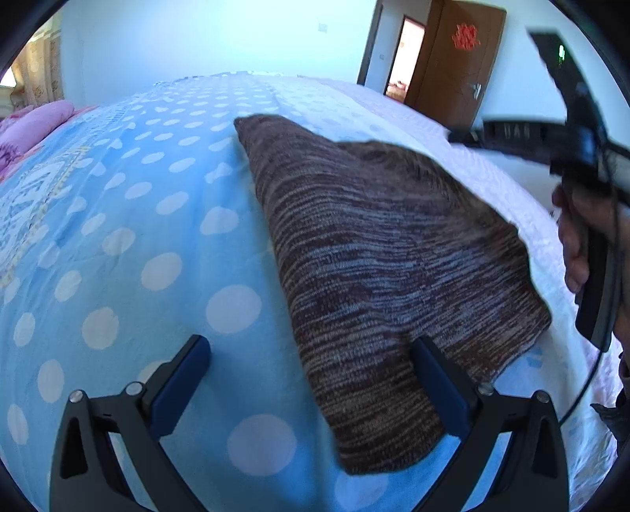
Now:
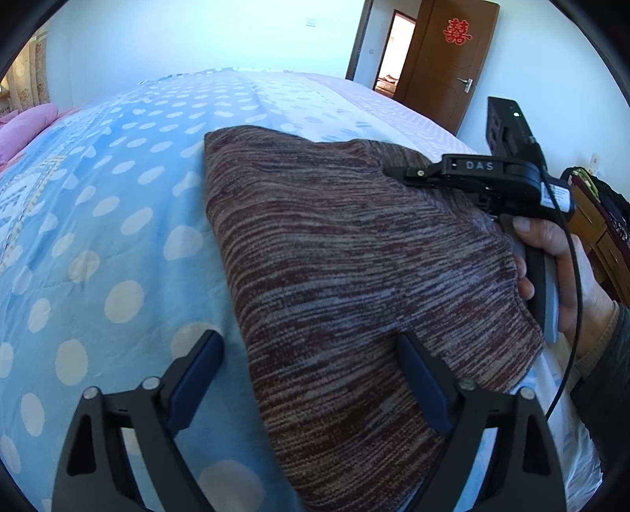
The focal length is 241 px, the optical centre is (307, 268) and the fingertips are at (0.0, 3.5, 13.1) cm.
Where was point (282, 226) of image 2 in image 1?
[329, 196]
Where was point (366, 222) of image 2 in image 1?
[396, 201]
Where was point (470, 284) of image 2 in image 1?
[480, 263]
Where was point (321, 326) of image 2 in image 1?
[361, 282]
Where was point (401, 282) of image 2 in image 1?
[420, 257]
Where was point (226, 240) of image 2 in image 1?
[278, 207]
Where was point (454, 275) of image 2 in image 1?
[465, 254]
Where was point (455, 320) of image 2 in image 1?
[466, 294]
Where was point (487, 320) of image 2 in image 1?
[496, 297]
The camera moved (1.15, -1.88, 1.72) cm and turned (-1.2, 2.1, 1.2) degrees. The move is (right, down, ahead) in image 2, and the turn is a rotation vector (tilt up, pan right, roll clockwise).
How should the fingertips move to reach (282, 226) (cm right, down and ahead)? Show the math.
Match in image 1: (329, 196)
Lens distortion: too large to triangulate
Depth ≈ 11.3 cm
Right of the camera = (x - centre x) × depth / focal length = (282 - 307) × 11.3 / 241 = -1.2 cm
Down from the camera = (y - centre y) × depth / focal length = (226 - 268) × 11.3 / 241 = -2.0 cm
Offset = (right, down, depth) - fingertips = (-1.2, -2.0, 11.3) - (0.0, 3.5, 13.1) = (-1.2, -5.5, -1.8) cm
Would the fingertips close on that exact spot? no
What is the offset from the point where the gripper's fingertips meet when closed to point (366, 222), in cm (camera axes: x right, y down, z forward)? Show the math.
Match in image 1: (396, 201)
Lens distortion: too large to triangulate
Depth ≈ 13.9 cm
Right of the camera ≈ 3.5 cm
Down from the camera ≈ -2.8 cm
Offset = (right, down, depth) - fingertips = (3.5, -2.8, 13.9) - (0.0, 3.5, 13.1) = (3.5, -6.3, 0.8) cm
Would the fingertips close on that exact spot? no
